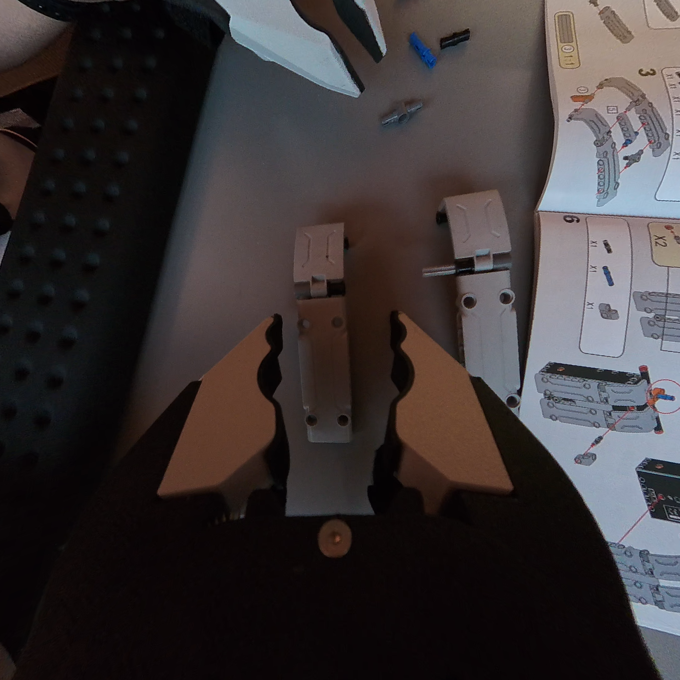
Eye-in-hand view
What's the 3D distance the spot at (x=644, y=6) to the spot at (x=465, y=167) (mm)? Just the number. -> 127
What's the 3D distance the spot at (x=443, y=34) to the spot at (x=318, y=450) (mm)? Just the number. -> 257
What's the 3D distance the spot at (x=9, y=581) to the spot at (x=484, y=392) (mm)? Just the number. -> 239
